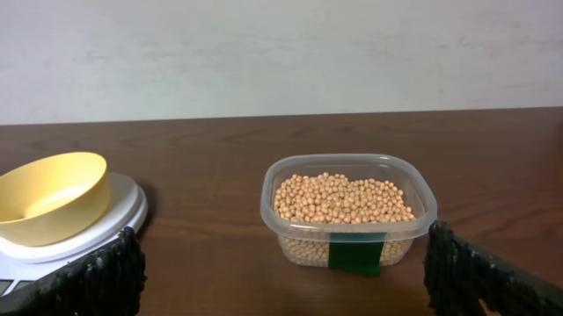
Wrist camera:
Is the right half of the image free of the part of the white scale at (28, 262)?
yes
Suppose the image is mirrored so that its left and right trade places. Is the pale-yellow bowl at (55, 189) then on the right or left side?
right
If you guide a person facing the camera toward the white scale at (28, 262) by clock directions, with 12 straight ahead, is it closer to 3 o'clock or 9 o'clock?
3 o'clock
